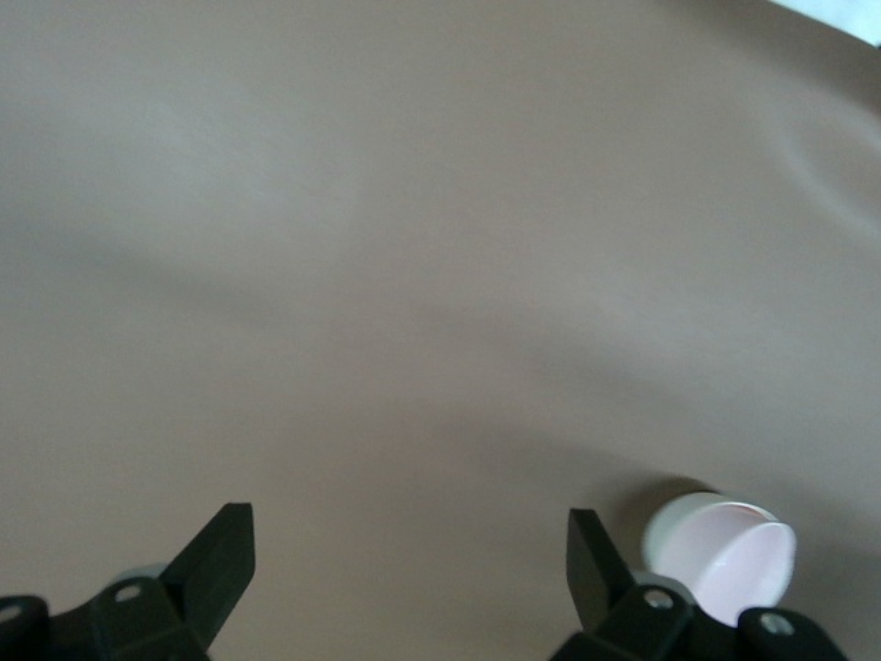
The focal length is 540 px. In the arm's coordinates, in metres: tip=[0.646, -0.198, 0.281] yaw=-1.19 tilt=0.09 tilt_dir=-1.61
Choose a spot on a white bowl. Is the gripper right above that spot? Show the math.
White bowl: at (713, 543)
Going straight down, the gripper lands at: (406, 370)
Error right in the picture ≈ 0.231 m
Error up in the picture ≈ -0.129 m
Picture right, in the arm's axes = (cos(yaw), sin(yaw)) = (cos(-1.19), sin(-1.19)) = (0.372, -0.928)
Picture up, in the arm's axes = (-sin(yaw), cos(yaw)) = (0.928, 0.372)
Move = error right * picture right + error up * picture up = 0.231 * (0.372, -0.928) + (-0.129) * (0.928, 0.372) = (-0.034, -0.262) m
Goal = tip + move = (0.646, -0.198) + (-0.034, -0.262) = (0.612, -0.460) m
Distance to move = sqrt((-0.034)^2 + (-0.262)^2) = 0.264 m
Lined up (within 0.02 m)? 0.264 >= 0.02, so no
